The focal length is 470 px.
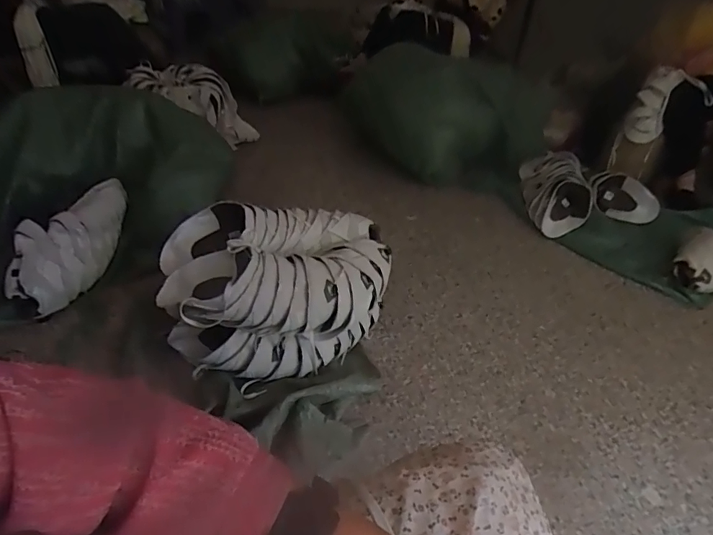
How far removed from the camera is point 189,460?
293 millimetres

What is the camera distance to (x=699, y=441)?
96.3cm

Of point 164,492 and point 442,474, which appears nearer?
point 164,492

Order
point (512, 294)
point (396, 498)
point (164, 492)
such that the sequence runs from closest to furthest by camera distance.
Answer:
1. point (164, 492)
2. point (396, 498)
3. point (512, 294)

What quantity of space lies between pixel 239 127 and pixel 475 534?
1908 millimetres

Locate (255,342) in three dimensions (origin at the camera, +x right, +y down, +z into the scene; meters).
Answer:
(-0.205, 0.152, 0.955)

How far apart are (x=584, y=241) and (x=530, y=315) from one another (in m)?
0.478

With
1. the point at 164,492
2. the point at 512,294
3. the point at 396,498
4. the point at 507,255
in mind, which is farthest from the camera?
the point at 507,255

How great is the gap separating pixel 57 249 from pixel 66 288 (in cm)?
10.2

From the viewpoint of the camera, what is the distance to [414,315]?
3.978 ft

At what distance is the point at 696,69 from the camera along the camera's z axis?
5.520 feet

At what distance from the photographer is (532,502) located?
413 mm

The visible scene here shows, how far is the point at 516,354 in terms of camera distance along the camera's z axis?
1.121m

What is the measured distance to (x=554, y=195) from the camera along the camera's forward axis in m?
1.595

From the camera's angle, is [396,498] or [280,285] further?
[280,285]

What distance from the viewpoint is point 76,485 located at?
10.56 inches

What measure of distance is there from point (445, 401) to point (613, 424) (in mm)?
359

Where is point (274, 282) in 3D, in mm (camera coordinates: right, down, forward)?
(-156, 28, 897)

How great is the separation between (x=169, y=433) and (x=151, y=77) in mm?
1993

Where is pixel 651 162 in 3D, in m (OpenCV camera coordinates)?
(1.154, -0.410, 1.783)

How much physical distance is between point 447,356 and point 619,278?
0.684m

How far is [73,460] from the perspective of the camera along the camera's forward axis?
26.9 cm

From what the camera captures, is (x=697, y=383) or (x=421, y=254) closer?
(x=697, y=383)
